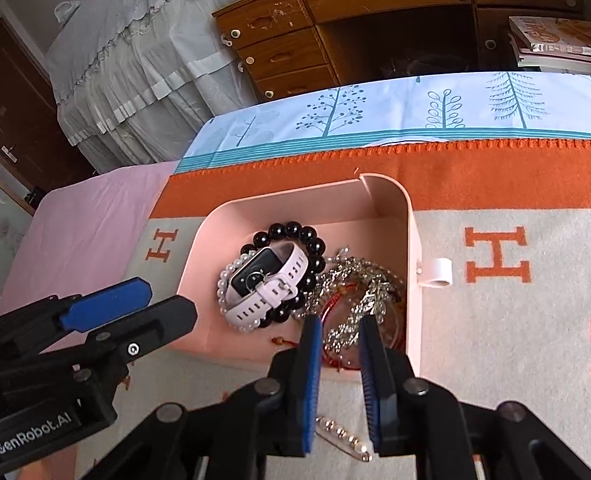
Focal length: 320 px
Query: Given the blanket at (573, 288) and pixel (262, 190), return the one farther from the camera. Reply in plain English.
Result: Comparing pixel (262, 190) and the blanket at (573, 288), the more distant object is pixel (262, 190).
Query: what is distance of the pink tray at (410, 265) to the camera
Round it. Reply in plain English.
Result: The depth of the pink tray at (410, 265) is 17 centimetres.
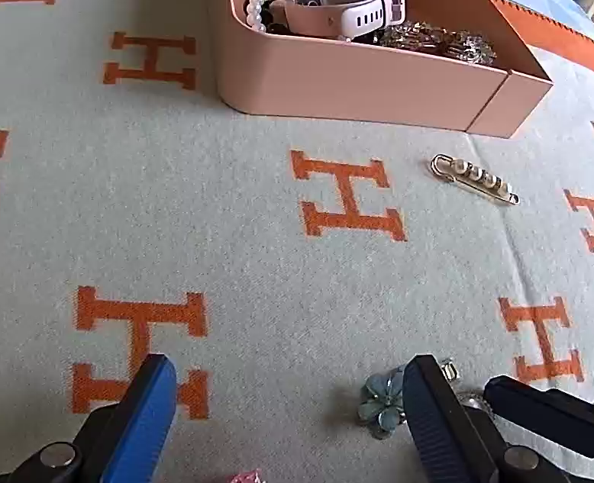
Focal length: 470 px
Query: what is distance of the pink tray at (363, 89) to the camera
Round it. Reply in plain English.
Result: The depth of the pink tray at (363, 89) is 21 centimetres.
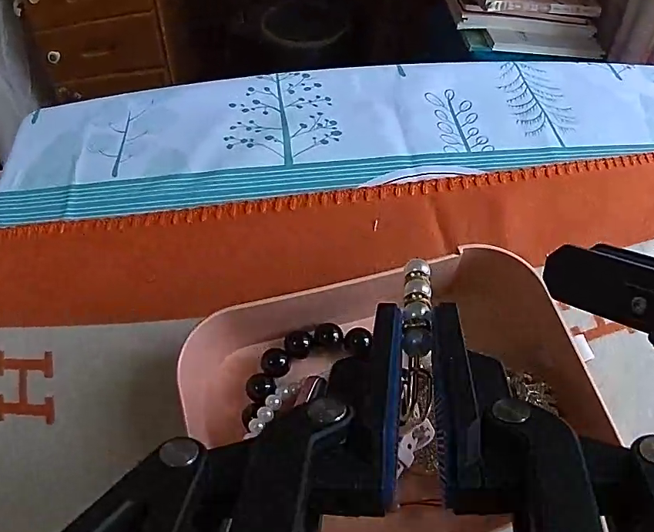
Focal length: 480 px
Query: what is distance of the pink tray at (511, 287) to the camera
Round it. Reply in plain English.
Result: The depth of the pink tray at (511, 287) is 23 centimetres.
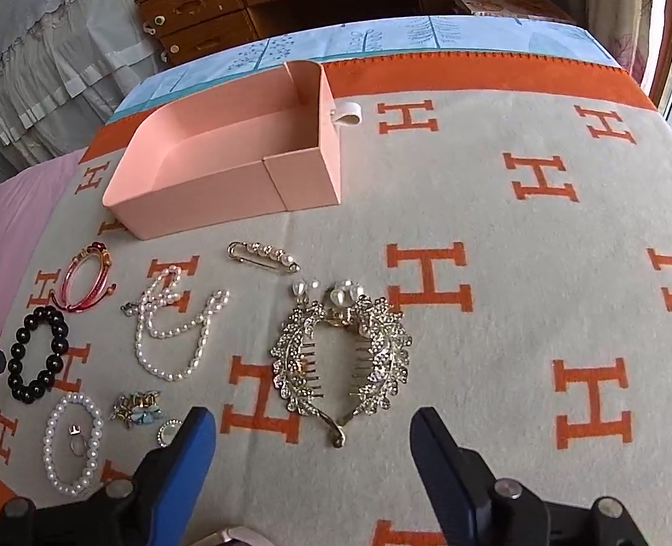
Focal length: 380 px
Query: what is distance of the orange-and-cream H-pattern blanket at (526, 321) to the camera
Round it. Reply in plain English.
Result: The depth of the orange-and-cream H-pattern blanket at (526, 321) is 18 centimetres.
